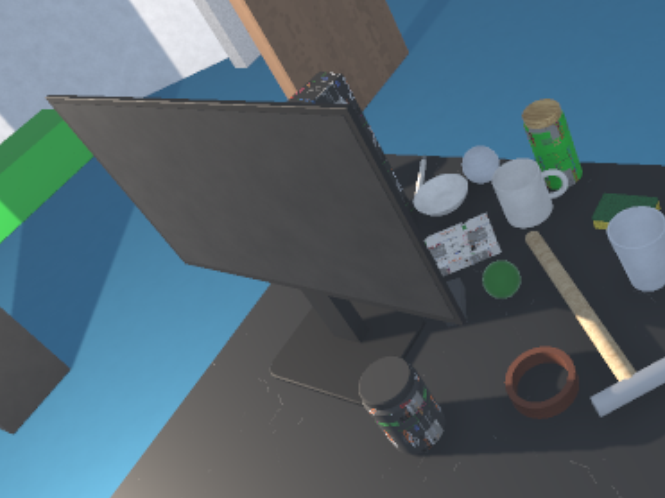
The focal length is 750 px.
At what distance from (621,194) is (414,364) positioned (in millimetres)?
409

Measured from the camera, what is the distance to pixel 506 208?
1.178m

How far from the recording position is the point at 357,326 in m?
1.153

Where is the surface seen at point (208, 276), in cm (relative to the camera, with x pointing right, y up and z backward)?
(-43.9, -9.7, -287.3)

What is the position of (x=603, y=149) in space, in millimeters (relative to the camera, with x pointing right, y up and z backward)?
(895, 329, -2380)

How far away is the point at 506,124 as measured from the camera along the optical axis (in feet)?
8.923

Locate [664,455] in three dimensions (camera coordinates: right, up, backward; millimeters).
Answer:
(378, -240, -826)

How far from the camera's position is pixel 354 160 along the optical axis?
2.542 feet

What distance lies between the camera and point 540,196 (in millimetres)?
1151

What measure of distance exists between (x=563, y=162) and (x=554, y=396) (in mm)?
418

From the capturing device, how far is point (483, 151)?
1273mm

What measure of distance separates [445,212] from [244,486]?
20.60 inches

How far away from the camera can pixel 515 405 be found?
955 mm

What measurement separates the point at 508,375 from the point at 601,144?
1658 millimetres

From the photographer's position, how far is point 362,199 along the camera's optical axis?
2.703 feet

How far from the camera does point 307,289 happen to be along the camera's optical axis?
109.4 cm

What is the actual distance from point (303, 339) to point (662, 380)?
0.568 m
